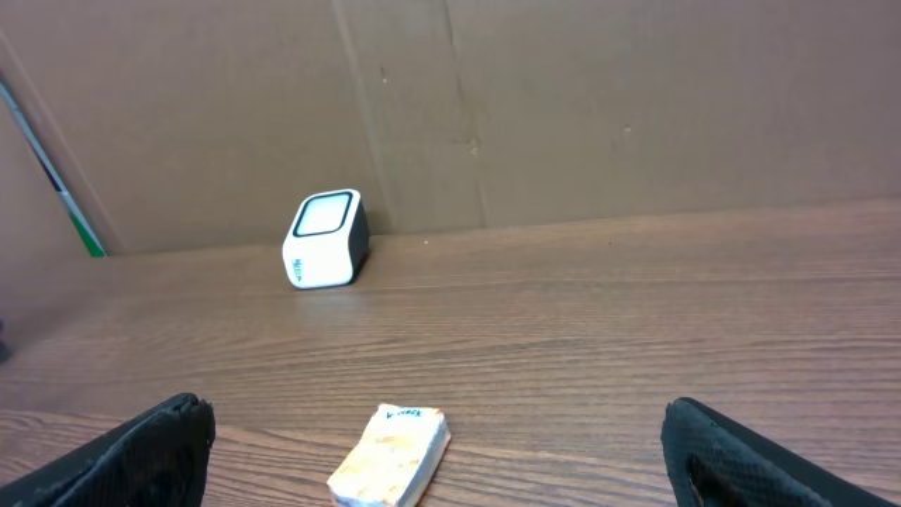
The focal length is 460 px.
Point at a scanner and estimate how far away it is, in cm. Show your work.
Position in the image: (325, 241)
Edges: (283, 247), (369, 232)
Span in pixels = sqrt((369 - 283)^2 + (247 - 232)^2) = 87 px
True span: about 11.6 cm
Distance from the camera = focal length * true span / span in pixels = 460 * 11.6 / 87 = 61.3 cm
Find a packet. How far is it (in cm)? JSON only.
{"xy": [390, 454], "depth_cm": 29.1}
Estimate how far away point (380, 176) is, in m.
0.671
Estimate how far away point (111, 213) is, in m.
0.900
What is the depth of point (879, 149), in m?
0.481
